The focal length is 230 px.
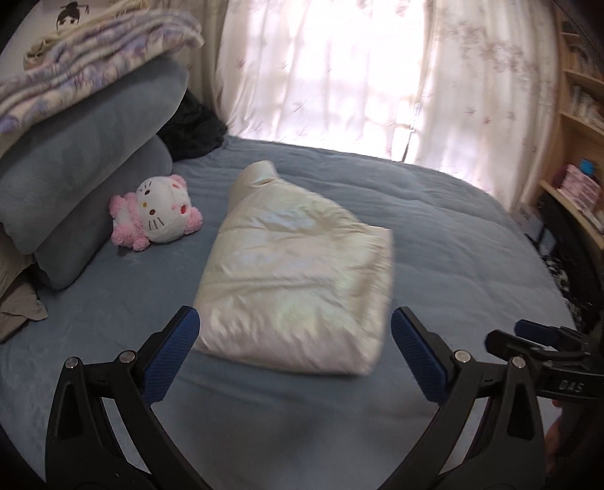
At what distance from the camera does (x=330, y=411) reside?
291mm

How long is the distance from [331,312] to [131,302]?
16.19 inches

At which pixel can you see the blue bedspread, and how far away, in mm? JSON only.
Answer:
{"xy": [453, 241], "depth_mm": 671}

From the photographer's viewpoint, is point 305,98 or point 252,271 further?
point 305,98

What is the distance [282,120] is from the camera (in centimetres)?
125.3

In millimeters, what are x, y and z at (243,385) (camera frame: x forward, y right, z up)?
(317, -85, -234)

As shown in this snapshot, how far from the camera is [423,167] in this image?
1225 mm

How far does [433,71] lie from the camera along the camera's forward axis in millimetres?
898

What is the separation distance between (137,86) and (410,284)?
2.863 ft

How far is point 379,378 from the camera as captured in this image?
0.34 metres

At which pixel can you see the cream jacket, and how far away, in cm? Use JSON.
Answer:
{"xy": [298, 279], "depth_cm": 32.3}

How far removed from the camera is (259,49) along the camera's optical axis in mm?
996

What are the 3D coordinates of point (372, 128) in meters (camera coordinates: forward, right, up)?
(1.207, 0.437, 0.645)

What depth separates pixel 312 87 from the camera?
1.11 m

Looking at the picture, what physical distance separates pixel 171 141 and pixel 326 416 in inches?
45.45

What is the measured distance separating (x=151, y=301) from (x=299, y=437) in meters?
0.38

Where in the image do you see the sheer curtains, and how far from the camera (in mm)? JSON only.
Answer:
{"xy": [340, 83], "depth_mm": 1073}

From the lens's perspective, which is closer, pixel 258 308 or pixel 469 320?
pixel 258 308

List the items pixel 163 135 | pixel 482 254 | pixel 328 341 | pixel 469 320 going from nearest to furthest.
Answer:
1. pixel 328 341
2. pixel 469 320
3. pixel 482 254
4. pixel 163 135

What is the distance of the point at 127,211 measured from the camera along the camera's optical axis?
489mm
